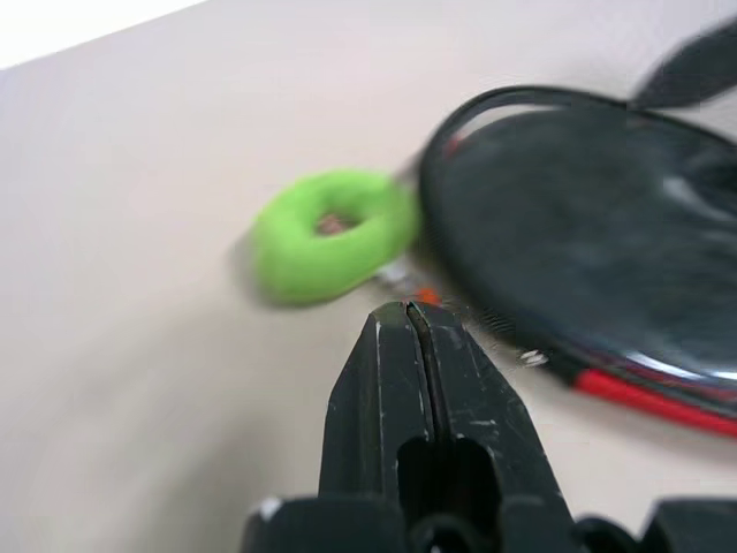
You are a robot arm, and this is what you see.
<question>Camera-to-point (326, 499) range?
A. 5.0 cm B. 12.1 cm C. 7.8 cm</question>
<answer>A</answer>
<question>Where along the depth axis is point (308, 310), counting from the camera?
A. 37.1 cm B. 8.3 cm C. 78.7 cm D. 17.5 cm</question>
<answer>D</answer>
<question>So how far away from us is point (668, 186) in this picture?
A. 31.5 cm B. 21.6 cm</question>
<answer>B</answer>
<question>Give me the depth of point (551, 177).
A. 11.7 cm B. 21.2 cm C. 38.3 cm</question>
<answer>B</answer>
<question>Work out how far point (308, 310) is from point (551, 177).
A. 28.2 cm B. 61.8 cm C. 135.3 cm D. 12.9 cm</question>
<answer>D</answer>
